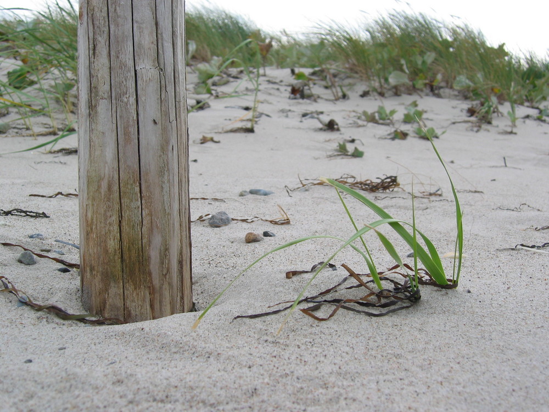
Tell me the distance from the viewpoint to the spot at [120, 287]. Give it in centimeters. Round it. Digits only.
87
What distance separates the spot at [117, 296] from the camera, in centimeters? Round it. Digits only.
87
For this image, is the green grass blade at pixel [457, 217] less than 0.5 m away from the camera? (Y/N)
N
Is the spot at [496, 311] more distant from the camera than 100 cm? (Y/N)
N
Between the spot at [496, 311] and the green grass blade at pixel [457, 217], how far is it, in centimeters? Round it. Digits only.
11
